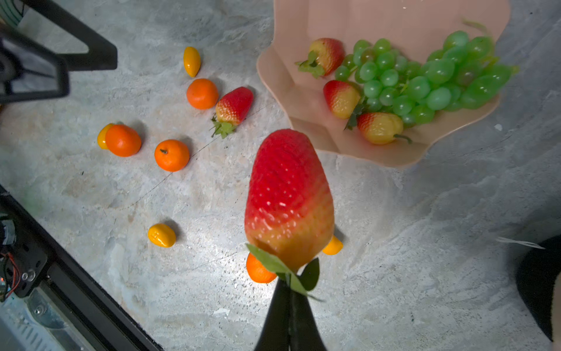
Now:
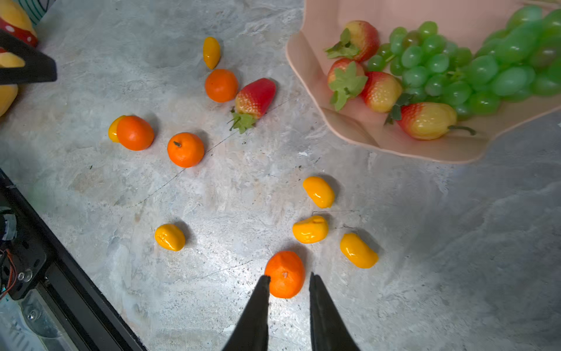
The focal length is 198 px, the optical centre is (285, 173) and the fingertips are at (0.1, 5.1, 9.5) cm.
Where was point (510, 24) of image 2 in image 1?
[445, 46]
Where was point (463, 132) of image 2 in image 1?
[404, 140]
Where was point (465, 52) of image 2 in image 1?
[415, 65]
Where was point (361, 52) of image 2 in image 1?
[327, 68]
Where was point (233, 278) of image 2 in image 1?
[220, 269]
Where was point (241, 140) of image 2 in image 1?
[223, 145]
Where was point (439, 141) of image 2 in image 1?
[389, 146]
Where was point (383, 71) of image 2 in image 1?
[348, 80]
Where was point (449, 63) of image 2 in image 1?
[399, 77]
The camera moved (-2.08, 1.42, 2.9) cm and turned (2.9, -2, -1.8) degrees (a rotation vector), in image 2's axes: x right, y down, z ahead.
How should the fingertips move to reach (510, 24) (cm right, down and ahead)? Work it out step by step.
Same point in image 1: (445, 46)
Lens distortion: small
Corrected for the turn = (445, 46) rotated by (-2.9, 2, 1.8) degrees = (455, 61)
Shift in x = 455 - 510 = -55 px
Pixels from centre = 455 - 285 = 170 px
Depth = (focal length * move right - pixels from centre * move ahead) / shift = (198 * (-2.08) - 170 * 2.9) / (-55) = (-411.84 - 493) / (-55) = -904.84 / (-55) = 16.5 cm
Right of the camera: about 18.9 cm
Down from the camera: about -11.7 cm
From the fingertips = (right, down, depth) - fingertips = (18.9, -11.7, 16.5) - (0.1, 5.1, 9.5) = (18.8, -16.8, 7.0) cm
Is that point where the fingertips would close? no
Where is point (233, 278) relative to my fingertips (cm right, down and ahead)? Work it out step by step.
Same point in image 1: (220, 269)
Lens distortion: small
Corrected for the turn = (220, 269) rotated by (-2.9, 2, 1.8) degrees = (223, 278)
Shift in x = 223 - 233 = -10 px
Pixels from centre = 223 - 285 = -62 px
Depth = (focal length * move right - pixels from centre * move ahead) / shift = (198 * (-2.08) - (-62) * 2.9) / (-10) = (-411.84 - (-179.8)) / (-10) = -232.04 / (-10) = 23.2 cm
Right of the camera: about -6.1 cm
Down from the camera: about 11.5 cm
From the fingertips = (right, down, depth) - fingertips = (-6.1, 11.5, 23.2) - (0.1, 5.1, 9.5) = (-6.2, 6.4, 13.7) cm
Is that point where the fingertips would close? no
